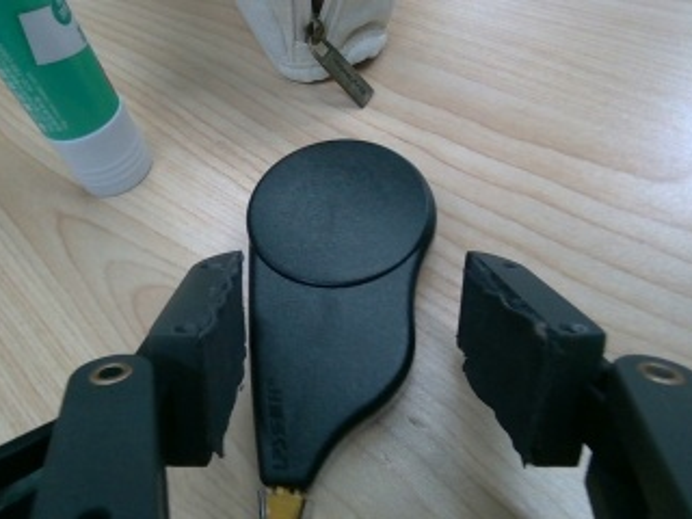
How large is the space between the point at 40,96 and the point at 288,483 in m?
0.116

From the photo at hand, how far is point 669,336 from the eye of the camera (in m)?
0.114

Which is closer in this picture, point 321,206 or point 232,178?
point 321,206

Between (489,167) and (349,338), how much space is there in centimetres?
8.3

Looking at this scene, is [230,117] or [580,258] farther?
[230,117]

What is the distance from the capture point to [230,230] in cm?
14.1

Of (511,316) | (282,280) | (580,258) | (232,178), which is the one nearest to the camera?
(511,316)

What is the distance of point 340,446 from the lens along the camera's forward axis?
0.341 ft

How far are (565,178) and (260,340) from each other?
0.340 feet

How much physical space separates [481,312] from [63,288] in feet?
0.386

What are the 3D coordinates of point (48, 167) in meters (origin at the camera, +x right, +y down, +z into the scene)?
(-0.109, -0.034, 0.164)

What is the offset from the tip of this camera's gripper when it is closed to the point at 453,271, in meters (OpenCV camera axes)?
(0.027, -0.003, 0.014)

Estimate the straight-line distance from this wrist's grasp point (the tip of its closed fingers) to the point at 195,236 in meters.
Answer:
0.057

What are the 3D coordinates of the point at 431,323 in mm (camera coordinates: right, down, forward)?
(21, 16, 119)

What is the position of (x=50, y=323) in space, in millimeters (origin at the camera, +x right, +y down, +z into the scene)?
(-84, 18, 127)

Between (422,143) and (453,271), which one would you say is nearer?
(453,271)

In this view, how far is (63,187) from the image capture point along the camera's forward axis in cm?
15.8

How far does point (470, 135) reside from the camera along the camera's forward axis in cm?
15.6

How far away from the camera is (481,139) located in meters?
0.154

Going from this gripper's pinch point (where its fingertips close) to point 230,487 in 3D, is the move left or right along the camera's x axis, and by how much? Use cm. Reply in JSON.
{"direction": "left", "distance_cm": 2.6}

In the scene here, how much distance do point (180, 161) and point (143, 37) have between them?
0.090 metres

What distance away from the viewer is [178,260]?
0.137 metres

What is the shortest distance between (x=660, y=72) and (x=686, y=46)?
18 millimetres

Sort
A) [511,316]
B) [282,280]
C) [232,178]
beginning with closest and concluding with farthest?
[511,316]
[282,280]
[232,178]

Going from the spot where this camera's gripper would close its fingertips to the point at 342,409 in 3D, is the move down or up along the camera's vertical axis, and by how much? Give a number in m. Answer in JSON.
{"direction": "down", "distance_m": 0.020}

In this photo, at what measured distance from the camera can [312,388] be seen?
86 mm

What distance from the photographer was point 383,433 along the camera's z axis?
10.5cm
